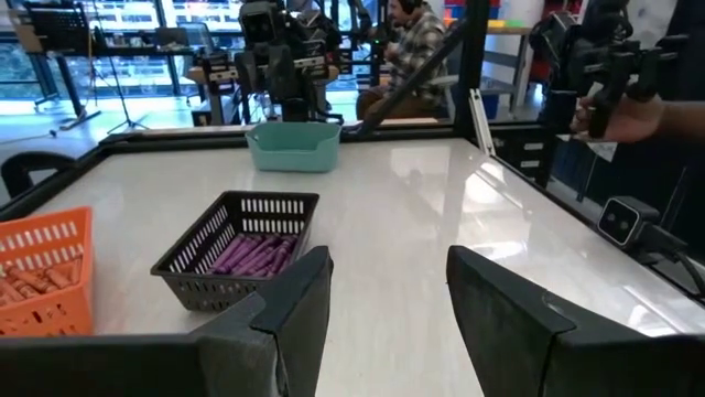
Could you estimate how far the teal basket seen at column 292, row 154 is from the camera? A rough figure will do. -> 24in.
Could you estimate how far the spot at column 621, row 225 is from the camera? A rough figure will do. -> 16in.
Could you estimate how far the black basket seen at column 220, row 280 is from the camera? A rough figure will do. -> 12in.
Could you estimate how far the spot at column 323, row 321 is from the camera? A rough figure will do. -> 4in.
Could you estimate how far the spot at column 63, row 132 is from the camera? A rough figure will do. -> 121in.
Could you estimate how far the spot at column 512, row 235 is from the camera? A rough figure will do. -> 18in.
